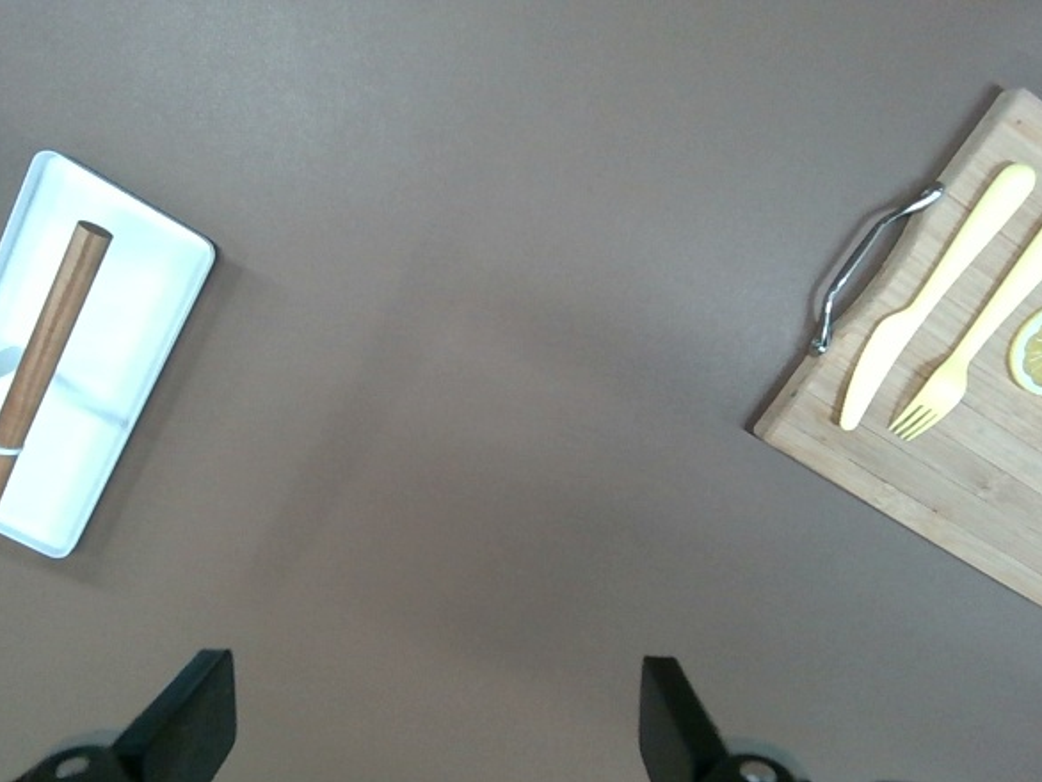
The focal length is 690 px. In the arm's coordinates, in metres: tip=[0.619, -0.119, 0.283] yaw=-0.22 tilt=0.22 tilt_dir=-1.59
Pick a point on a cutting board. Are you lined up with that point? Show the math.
Cutting board: at (964, 484)
Where the gripper would land: (444, 400)
Gap right in the image ≈ 0.340 m
Gap up in the image ≈ -0.064 m
Image right, in the arm's axes = (cos(yaw), sin(yaw)) = (cos(-0.22), sin(-0.22)) = (0.976, -0.218)
Image up, in the arm's axes = (-sin(yaw), cos(yaw)) = (0.218, 0.976)
Move = gap right × image right + gap up × image up = 0.340 × (0.976, -0.218) + (-0.064) × (0.218, 0.976) = (0.318, -0.137) m
Target = tip + move = (0.619, -0.119) + (0.318, -0.137) = (0.937, -0.256) m
Length of the move = √(0.318² + (-0.137)²) = 0.346 m
Lined up (within 0.02 m)? 0.346 ≥ 0.02, so no
